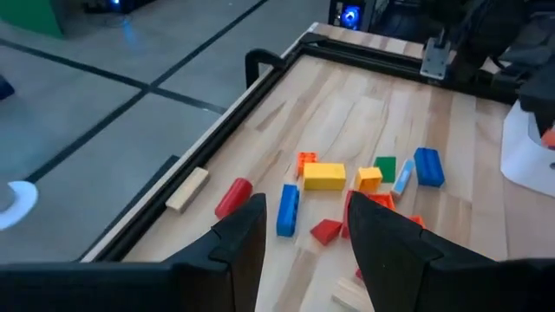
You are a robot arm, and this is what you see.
What displacement of the blue brick near (427,155), in camera-frame left/right, up/down and forward/back, would make it coincide with the red block near (324,232)? (in millimetres) Use signs: + is left and down and forward. Answer in JSON.
=> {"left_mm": 180, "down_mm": 103, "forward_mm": -85}
Where the red block near (324,232) is the reference, is the wooden block near (182,198) right or left of it in the photo? Answer in JSON.
=> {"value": "left"}
Considering the gripper fingers open to 22 millimetres, is the blue brick near (427,155) narrow enough to fit between them? Answer in JSON.
=> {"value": false}
